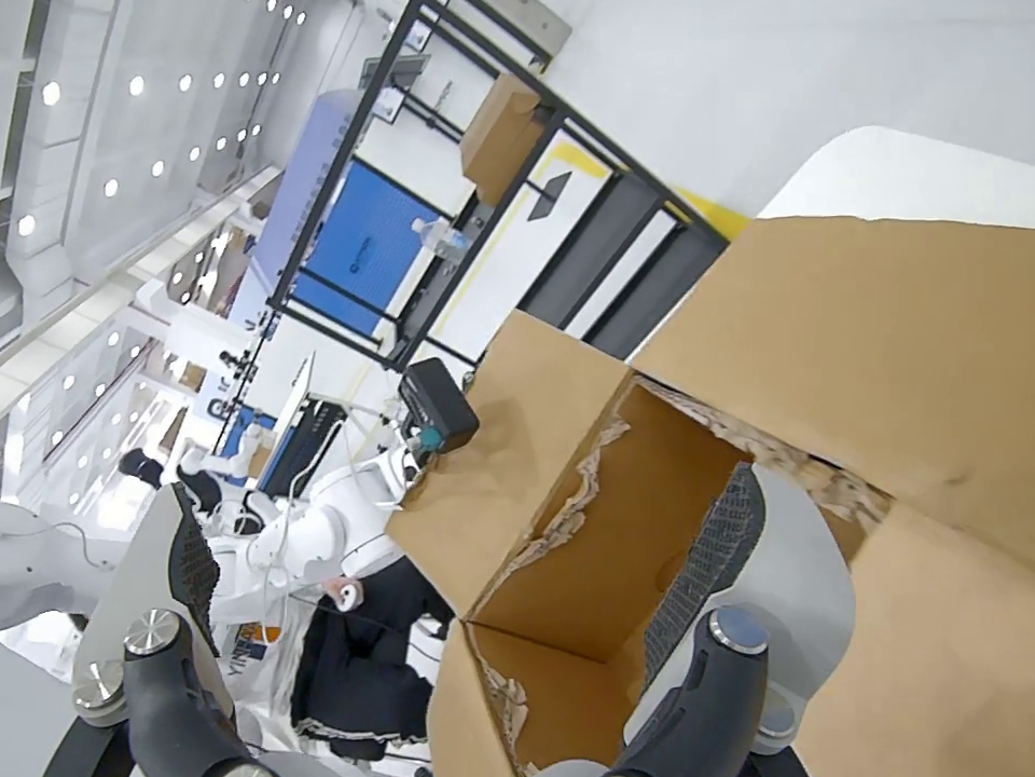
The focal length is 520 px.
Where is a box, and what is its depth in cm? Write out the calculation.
Position in the image: (502, 133)
Endpoints: (473, 183), (530, 88)
Span in the image = sqrt((530 - 473)^2 + (183 - 88)^2) = 111 px
Physical span ≈ 23.3 cm
Distance = focal length * physical span / span in the image = 520 * 23.3 / 111 = 109.2 cm
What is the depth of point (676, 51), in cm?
214.1
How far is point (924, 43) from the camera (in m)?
1.061
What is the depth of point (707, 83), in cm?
186.2
